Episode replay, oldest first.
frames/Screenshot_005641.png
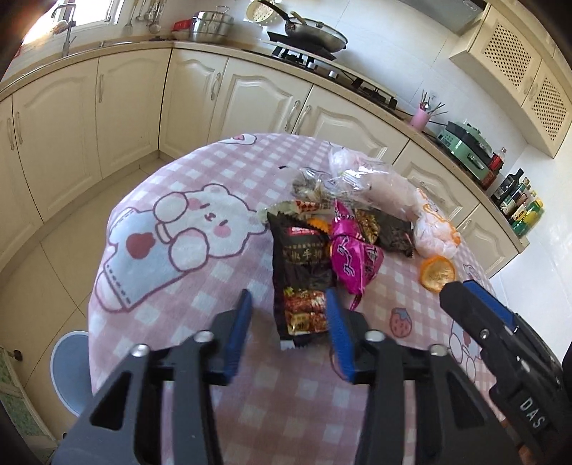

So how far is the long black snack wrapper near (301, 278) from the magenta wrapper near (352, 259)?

34 mm

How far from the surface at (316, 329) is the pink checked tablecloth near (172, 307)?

84 mm

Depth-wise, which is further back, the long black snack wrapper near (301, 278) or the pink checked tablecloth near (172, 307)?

the long black snack wrapper

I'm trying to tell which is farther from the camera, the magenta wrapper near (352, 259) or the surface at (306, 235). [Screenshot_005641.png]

the surface at (306, 235)

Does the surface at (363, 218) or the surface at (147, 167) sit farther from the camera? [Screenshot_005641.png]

the surface at (147, 167)

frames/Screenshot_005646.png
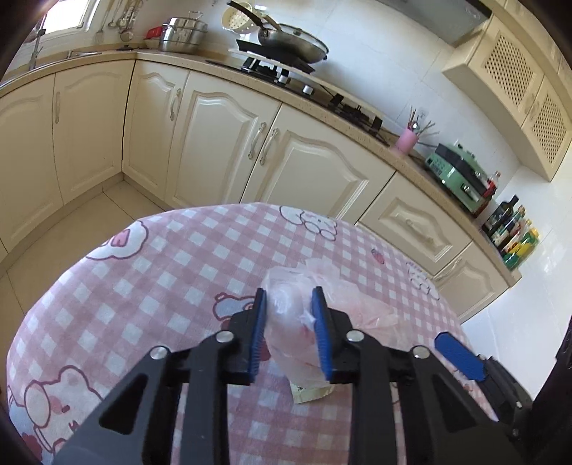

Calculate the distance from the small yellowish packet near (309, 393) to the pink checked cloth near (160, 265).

141 mm

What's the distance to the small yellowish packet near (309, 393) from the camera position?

123 mm

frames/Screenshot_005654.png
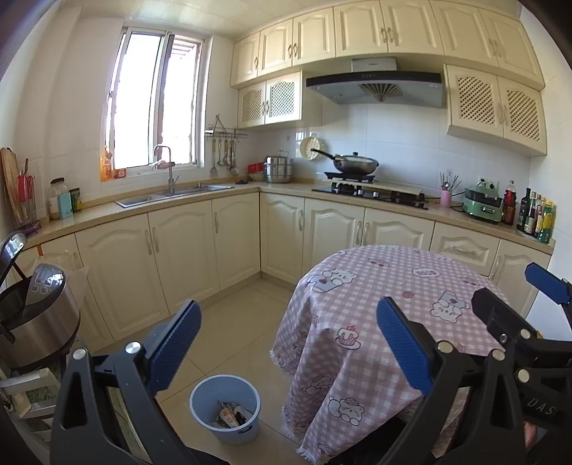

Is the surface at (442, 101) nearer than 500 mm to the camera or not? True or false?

false

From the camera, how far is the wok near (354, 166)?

1366 mm

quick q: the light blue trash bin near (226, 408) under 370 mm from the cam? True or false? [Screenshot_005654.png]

false

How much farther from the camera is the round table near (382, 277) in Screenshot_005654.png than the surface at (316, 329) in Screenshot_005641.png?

400 mm

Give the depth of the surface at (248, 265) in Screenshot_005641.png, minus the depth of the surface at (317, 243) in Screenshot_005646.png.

-96 mm

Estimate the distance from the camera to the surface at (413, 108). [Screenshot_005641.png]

958 mm

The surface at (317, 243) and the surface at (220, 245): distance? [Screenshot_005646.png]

107 mm

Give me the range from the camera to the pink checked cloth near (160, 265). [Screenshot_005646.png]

144 mm

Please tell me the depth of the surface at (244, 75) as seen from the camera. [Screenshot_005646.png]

549 mm

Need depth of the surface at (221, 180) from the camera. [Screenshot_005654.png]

1963 mm

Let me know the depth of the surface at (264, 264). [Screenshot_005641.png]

149 mm

